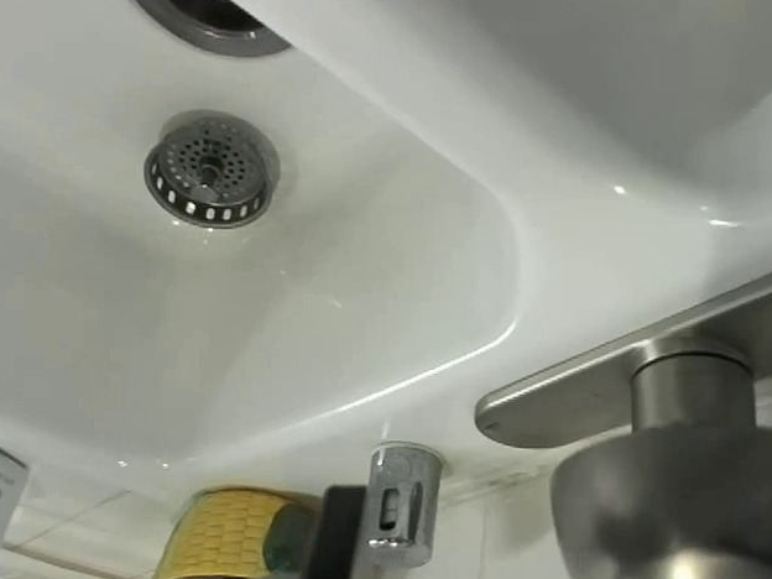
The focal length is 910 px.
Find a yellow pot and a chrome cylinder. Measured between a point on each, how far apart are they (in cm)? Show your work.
Yellow pot: pixel (231, 540), depth: about 58.9 cm
Chrome cylinder: pixel (407, 505), depth: about 52.2 cm
Difference across the image: about 12.1 cm
Depth difference = 58.9 - 52.2 = 6.7 cm
Straight-line distance = sqrt(difference across the image^2 + depth difference^2) = sqrt(12.1^2 + 6.7^2) = 13.8 cm
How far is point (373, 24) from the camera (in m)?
0.311
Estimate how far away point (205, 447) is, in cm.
59.0
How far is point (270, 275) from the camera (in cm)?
63.1
